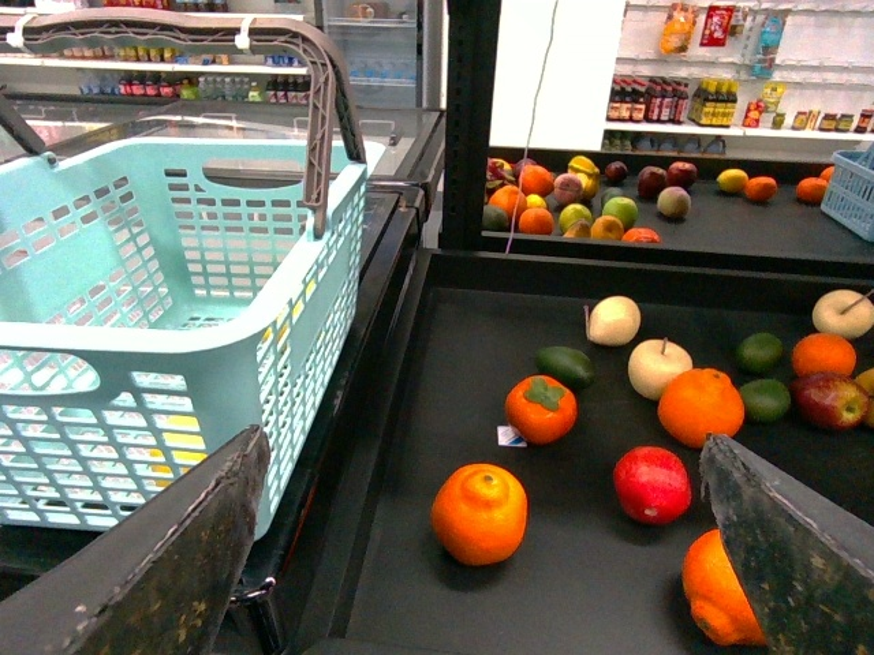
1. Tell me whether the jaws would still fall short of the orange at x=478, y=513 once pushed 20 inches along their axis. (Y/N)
N.
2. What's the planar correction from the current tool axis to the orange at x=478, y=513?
Right by 1.2 inches; down by 12.3 inches.
